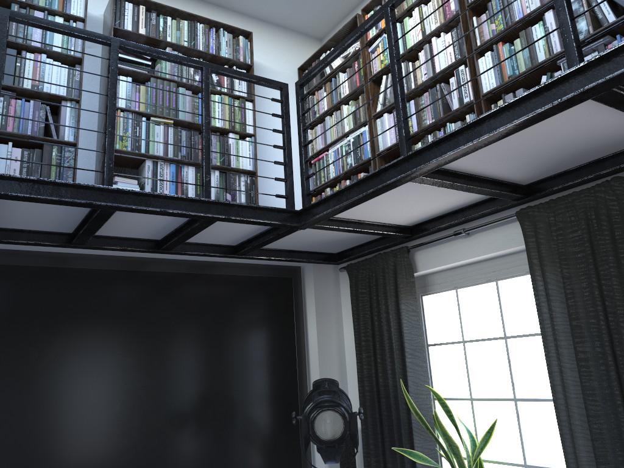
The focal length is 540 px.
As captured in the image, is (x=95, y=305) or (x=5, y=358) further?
(x=95, y=305)

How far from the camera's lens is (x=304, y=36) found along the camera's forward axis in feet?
16.0

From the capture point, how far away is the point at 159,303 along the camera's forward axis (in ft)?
11.9

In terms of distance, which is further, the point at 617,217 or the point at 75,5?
the point at 75,5

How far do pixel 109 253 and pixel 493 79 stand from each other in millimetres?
2542

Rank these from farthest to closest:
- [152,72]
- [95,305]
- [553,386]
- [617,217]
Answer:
[152,72] > [95,305] > [553,386] > [617,217]

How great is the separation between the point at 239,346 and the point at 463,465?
166 centimetres

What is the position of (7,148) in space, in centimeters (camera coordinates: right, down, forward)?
(-170, -36, 301)

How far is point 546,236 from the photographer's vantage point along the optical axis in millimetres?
2725

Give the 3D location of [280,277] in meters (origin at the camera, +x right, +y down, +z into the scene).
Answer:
(-0.24, 0.51, 4.19)

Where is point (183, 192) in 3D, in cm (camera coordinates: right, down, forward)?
(-84, -13, 352)

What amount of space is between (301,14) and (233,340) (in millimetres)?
2743

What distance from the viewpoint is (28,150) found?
3.07 metres

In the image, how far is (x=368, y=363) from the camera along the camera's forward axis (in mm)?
3776

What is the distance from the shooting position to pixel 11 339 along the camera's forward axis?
310 cm

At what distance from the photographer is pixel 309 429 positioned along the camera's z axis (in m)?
2.95

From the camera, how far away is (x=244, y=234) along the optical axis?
140 inches

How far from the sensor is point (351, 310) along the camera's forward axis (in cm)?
417

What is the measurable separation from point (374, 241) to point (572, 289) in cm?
159

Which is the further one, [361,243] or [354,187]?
[361,243]

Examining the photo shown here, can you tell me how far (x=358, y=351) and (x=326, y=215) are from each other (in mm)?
1364

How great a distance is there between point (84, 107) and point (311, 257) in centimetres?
193

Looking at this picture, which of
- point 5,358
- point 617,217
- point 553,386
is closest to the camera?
point 617,217
